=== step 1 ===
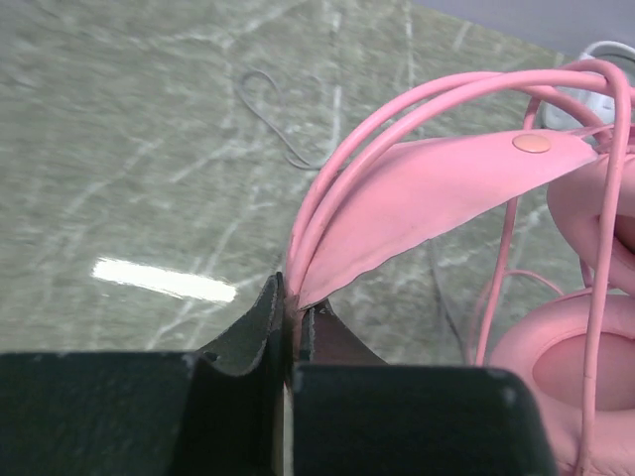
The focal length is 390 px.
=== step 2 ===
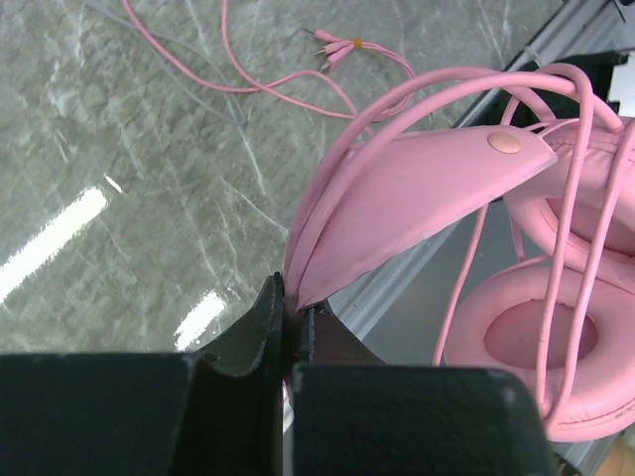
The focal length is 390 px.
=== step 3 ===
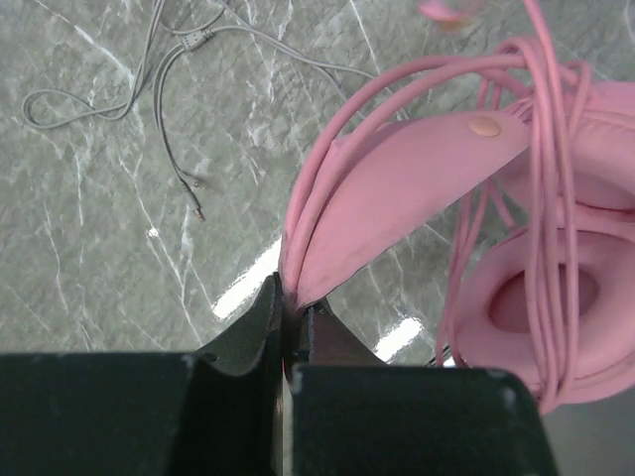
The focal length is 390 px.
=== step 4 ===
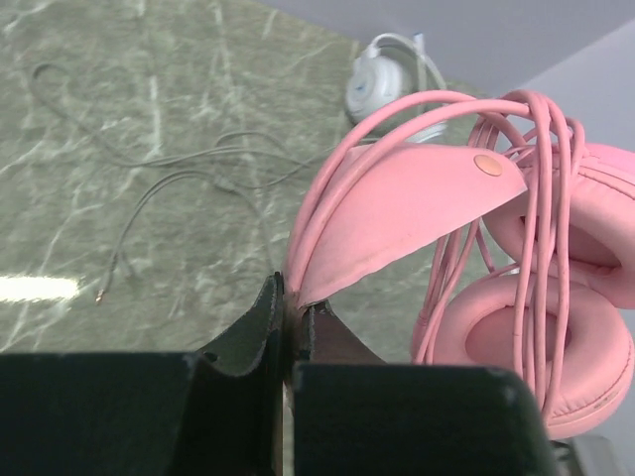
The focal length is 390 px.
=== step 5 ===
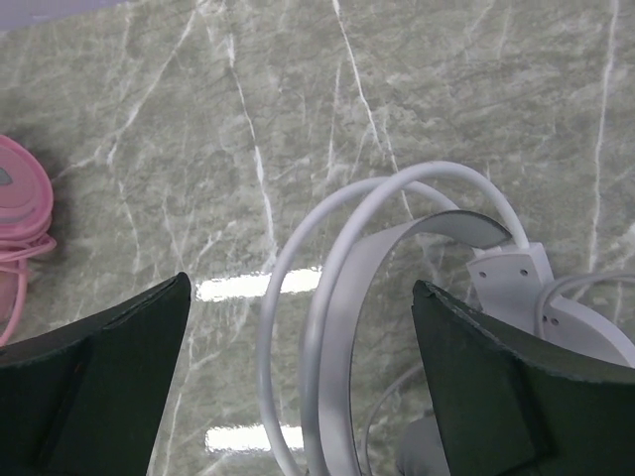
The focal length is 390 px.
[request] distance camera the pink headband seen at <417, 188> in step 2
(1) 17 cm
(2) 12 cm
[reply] 2
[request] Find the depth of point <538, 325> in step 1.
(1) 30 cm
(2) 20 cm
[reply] 2
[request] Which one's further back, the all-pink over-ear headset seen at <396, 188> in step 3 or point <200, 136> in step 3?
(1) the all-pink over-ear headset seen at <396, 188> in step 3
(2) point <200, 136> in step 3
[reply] 2
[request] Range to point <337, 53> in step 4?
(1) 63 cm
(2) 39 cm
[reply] 1
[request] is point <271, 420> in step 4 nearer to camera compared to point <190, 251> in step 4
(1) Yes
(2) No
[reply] 1
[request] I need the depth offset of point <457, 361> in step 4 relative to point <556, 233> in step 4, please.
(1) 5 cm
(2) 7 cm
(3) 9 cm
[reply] 1
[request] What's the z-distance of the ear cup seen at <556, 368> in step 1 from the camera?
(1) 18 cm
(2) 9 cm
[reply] 1
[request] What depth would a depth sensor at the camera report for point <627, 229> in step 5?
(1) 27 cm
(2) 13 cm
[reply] 1
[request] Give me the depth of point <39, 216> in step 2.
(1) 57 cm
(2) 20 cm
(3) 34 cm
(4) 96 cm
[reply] 3
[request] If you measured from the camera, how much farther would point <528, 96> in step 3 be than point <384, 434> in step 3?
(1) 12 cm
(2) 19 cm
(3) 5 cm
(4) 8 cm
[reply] 1
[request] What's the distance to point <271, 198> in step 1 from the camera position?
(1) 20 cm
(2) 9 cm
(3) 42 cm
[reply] 3
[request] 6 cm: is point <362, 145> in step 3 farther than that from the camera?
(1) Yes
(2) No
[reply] 1
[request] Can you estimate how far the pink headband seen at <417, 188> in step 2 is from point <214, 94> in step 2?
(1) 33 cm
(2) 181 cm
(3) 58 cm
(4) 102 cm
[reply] 1
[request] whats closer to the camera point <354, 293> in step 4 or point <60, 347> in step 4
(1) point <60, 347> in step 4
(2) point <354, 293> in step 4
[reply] 1
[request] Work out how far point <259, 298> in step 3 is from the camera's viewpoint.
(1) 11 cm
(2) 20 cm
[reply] 1
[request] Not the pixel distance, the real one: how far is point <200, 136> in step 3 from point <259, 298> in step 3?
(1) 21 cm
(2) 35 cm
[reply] 2
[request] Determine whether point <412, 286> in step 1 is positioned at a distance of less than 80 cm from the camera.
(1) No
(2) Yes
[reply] 2
